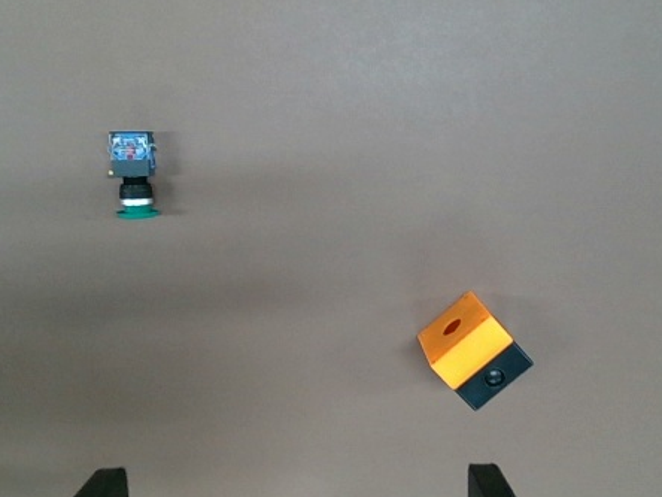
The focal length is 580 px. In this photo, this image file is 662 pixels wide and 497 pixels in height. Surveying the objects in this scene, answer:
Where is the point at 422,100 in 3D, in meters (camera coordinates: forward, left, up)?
(0.536, -0.085, 0.136)

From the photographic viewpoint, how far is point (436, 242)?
1.867 feet

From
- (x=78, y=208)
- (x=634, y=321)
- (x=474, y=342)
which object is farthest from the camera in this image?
(x=634, y=321)

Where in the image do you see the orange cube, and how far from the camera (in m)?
(465, 348), 0.516 m

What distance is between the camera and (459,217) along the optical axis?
0.56 m

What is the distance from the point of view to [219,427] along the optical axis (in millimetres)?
613

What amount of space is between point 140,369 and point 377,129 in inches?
13.42

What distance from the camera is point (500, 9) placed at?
1.699ft

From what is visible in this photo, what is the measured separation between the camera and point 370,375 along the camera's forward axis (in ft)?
1.98

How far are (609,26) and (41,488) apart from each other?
0.74m

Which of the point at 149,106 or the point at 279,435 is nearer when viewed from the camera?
the point at 149,106

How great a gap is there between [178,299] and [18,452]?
252 millimetres

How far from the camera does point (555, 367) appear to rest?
0.61m

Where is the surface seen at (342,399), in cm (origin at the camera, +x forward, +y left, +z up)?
(60.9, -1.2, -16.0)

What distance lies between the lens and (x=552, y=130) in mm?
545

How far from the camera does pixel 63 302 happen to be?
1.883 ft

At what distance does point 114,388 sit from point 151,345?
0.212ft

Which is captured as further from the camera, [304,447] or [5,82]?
[304,447]
